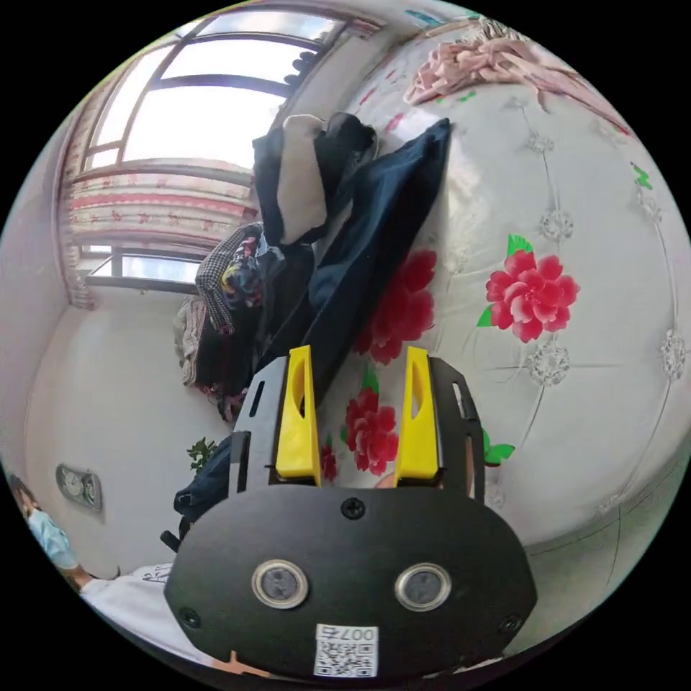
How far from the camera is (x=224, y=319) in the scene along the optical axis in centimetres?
68.2

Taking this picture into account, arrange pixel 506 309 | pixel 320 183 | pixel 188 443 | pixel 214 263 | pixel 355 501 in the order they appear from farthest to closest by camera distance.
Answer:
pixel 188 443 > pixel 214 263 > pixel 320 183 > pixel 506 309 > pixel 355 501

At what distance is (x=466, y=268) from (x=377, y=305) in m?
0.153

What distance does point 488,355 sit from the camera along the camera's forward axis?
15.6 cm

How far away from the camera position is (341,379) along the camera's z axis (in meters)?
0.397

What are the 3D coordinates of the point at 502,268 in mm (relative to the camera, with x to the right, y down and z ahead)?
(147, -78, 146)

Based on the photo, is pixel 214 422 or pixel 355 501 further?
pixel 214 422

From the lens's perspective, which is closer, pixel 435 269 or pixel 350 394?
pixel 435 269

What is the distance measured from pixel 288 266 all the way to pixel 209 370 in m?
0.612

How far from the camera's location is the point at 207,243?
1394 mm

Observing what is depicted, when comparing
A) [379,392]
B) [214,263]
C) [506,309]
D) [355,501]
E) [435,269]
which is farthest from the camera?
[214,263]

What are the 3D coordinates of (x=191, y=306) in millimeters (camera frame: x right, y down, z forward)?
(-1286, -374, 1350)

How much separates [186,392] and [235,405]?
0.514 metres

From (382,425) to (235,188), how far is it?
187.2 cm

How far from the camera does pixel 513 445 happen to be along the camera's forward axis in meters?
0.121

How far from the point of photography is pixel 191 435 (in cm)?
121.0

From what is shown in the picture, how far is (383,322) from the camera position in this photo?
298mm

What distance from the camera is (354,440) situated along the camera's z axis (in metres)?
0.351

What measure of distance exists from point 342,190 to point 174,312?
6.757ft

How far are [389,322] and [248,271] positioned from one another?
49.9 cm

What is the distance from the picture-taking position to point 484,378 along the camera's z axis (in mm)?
157

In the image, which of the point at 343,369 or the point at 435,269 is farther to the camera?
the point at 343,369

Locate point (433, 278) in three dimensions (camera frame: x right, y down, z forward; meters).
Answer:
(0.104, -0.087, 0.220)
